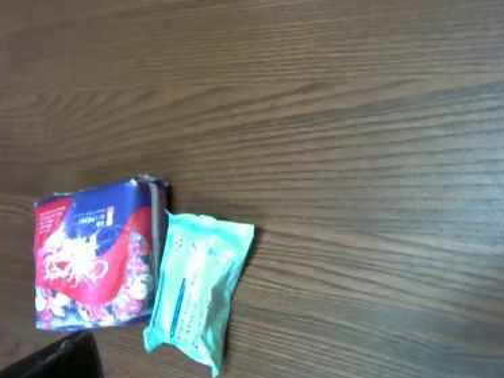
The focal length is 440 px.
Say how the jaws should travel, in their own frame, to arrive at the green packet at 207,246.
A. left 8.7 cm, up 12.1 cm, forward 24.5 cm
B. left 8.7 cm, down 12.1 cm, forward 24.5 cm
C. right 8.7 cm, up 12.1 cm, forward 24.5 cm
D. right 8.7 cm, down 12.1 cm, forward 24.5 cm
B.
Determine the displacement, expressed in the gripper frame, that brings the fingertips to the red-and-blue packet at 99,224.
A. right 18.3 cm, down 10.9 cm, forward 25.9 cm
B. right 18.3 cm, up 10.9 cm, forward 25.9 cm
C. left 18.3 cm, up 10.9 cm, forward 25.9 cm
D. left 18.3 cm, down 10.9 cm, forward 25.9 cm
D.
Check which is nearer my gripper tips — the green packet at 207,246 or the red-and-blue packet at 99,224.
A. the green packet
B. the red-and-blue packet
A.
